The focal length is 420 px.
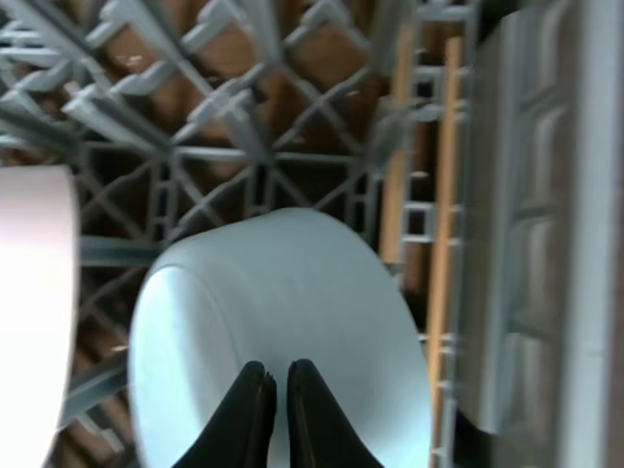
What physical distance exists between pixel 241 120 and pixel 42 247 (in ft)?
0.244

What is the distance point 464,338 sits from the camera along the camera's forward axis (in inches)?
7.52

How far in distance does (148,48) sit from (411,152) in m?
0.148

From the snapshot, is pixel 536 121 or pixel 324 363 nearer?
pixel 324 363

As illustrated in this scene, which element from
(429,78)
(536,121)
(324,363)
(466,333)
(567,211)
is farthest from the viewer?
(429,78)

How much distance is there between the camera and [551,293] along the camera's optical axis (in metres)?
0.134

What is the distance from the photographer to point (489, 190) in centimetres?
18.1

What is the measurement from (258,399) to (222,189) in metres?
0.147

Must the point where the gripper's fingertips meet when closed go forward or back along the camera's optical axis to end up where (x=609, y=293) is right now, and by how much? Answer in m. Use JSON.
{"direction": "forward", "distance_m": 0.027}

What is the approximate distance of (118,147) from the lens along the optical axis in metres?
0.212

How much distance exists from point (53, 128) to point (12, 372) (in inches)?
5.06

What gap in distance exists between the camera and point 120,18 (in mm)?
215

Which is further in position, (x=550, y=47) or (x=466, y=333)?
(x=466, y=333)

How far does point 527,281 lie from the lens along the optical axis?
150 millimetres

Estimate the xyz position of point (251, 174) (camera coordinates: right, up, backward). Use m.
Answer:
(-0.030, 0.029, -0.209)

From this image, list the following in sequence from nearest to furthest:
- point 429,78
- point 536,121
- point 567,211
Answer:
point 567,211 < point 536,121 < point 429,78

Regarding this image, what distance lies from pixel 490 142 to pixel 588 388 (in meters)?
0.102

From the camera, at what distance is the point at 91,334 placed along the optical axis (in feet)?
0.710

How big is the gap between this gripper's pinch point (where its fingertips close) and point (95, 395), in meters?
0.116

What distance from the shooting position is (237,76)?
0.217 m

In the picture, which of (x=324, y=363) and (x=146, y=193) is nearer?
(x=324, y=363)

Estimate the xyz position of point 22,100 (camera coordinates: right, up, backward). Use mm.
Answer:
(-157, 72, -214)

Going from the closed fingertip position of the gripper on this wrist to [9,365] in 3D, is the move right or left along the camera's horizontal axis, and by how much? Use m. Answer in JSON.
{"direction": "left", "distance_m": 0.082}

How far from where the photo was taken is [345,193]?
0.686ft

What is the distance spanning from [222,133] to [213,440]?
0.582 feet

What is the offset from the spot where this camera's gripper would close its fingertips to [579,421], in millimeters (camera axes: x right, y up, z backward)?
(82, -17, -26)

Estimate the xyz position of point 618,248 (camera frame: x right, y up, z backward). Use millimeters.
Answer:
(148, -7, -218)
